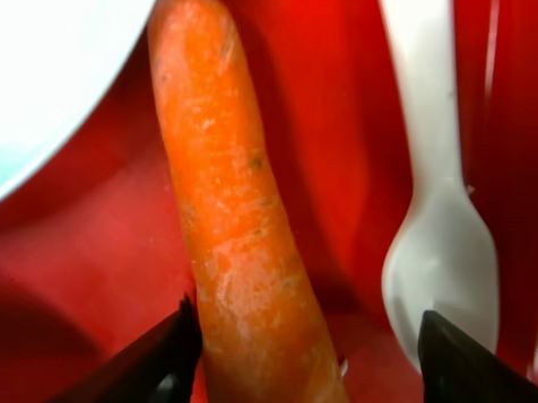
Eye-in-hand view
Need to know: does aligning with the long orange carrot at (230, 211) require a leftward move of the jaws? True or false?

true

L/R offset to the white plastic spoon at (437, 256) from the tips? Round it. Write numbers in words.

right: three centimetres

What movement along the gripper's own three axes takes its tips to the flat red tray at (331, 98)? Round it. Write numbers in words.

right: one centimetre, up: five centimetres, forward: three centimetres

